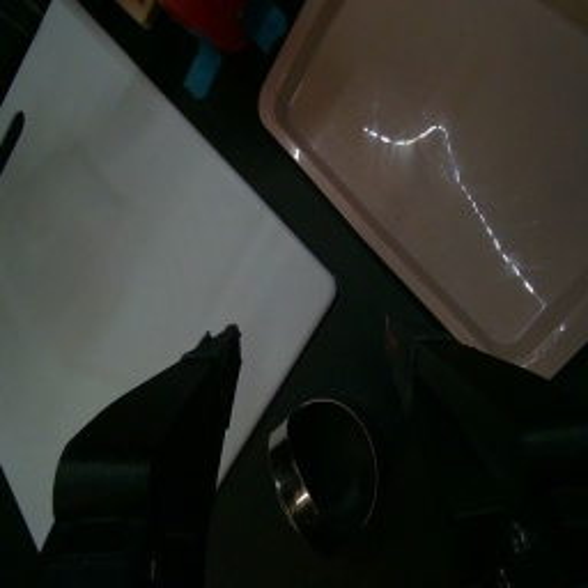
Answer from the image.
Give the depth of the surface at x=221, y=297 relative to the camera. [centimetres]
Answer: 24.1 centimetres
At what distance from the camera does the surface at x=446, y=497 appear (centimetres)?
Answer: 10.4 centimetres
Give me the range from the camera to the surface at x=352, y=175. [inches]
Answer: 8.6 inches
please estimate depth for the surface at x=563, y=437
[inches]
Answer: 2.8 inches
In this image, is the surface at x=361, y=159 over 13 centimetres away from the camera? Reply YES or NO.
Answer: YES
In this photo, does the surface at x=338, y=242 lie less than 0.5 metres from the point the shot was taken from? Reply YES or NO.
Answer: YES
